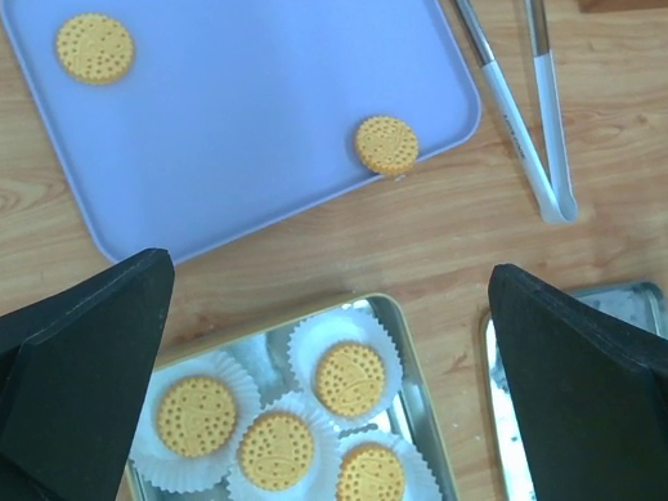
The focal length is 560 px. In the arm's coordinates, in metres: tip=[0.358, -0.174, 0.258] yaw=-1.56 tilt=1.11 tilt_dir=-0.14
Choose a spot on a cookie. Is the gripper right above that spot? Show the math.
Cookie: pixel (197, 410)
Spot straight below the gripper: (224, 296)
Offset right in the image ≈ -0.014 m
Offset up in the image ≈ -0.071 m
Image right, in the arm's axes = (cos(yaw), sin(yaw)) = (cos(-1.56), sin(-1.56)) = (0.011, -1.000)
Image up, in the arm's axes = (-sin(yaw), cos(yaw)) = (1.000, 0.011)
Move = offset right · image right + offset up · image up = -0.014 · (0.011, -1.000) + (-0.071) · (1.000, 0.011) = (-0.071, 0.013) m
Goal = tip + move = (0.358, -0.174) + (-0.071, 0.013) = (0.287, -0.161) m
Length of the move = √((-0.071)² + 0.013²) = 0.072 m
Lined up (within 0.02 m)? 0.072 ≥ 0.02, so no
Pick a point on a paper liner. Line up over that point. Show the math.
Paper liner: pixel (337, 326)
Spot straight below the gripper: (224, 296)
Offset right in the image ≈ 0.077 m
Offset up in the image ≈ -0.018 m
Image right, in the arm's axes = (cos(yaw), sin(yaw)) = (cos(-1.56), sin(-1.56)) = (0.011, -1.000)
Image up, in the arm's axes = (-sin(yaw), cos(yaw)) = (1.000, 0.011)
Move = offset right · image right + offset up · image up = 0.077 · (0.011, -1.000) + (-0.018) · (1.000, 0.011) = (-0.017, -0.077) m
Goal = tip + move = (0.358, -0.174) + (-0.017, -0.077) = (0.341, -0.251) m
Length of the move = √((-0.017)² + (-0.077)²) = 0.079 m
Lined up before the move (within 0.02 m)? 0.079 ≥ 0.02, so no
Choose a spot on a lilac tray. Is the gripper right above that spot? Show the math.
Lilac tray: pixel (273, 1)
Spot straight below the gripper: (224, 296)
Offset right in the image ≈ 0.021 m
Offset up in the image ≈ 0.219 m
Image right, in the arm's axes = (cos(yaw), sin(yaw)) = (cos(-1.56), sin(-1.56)) = (0.011, -1.000)
Image up, in the arm's axes = (-sin(yaw), cos(yaw)) = (1.000, 0.011)
Move = offset right · image right + offset up · image up = 0.021 · (0.011, -1.000) + 0.219 · (1.000, 0.011) = (0.219, -0.019) m
Goal = tip + move = (0.358, -0.174) + (0.219, -0.019) = (0.577, -0.193) m
Length of the move = √(0.219² + (-0.019)²) = 0.220 m
Lined up (within 0.02 m)? 0.220 ≥ 0.02, so no
